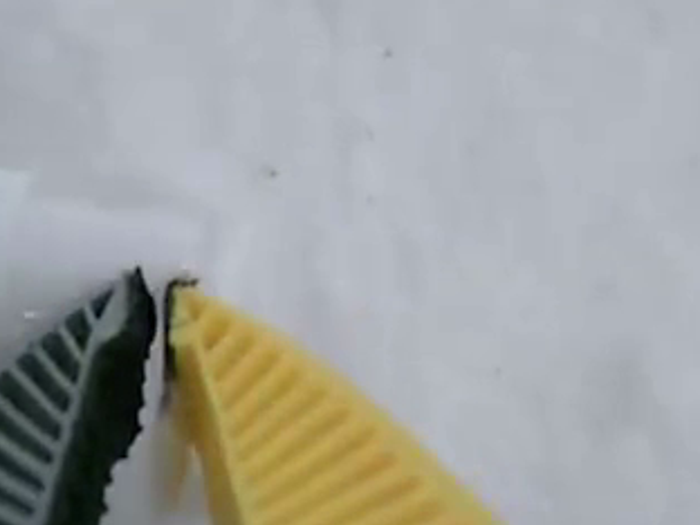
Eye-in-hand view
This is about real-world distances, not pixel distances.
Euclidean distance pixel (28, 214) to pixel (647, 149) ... 8.2cm
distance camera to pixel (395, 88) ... 13.1cm
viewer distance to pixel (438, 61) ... 13.0cm
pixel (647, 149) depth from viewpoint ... 13.4cm
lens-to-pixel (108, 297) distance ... 12.4cm
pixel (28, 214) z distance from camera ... 13.6cm
